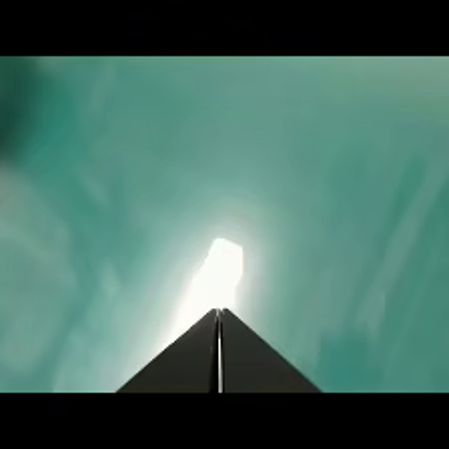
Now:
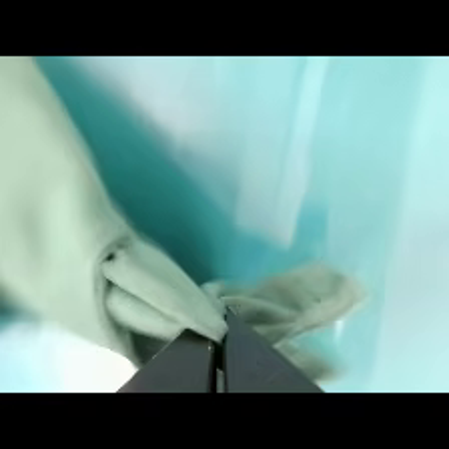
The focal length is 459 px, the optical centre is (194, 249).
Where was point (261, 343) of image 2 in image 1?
on the gripper
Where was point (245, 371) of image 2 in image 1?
on the gripper
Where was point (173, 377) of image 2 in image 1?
on the gripper
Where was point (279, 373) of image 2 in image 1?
on the gripper
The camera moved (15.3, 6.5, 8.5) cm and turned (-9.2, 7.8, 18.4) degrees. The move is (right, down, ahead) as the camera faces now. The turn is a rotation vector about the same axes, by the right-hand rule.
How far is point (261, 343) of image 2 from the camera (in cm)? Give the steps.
Same point in image 1: it moves with the camera, so can't triangulate
Estimated depth ≈ 13.1 cm
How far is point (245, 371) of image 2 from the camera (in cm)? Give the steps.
Same point in image 1: it moves with the camera, so can't triangulate
Estimated depth ≈ 11.3 cm
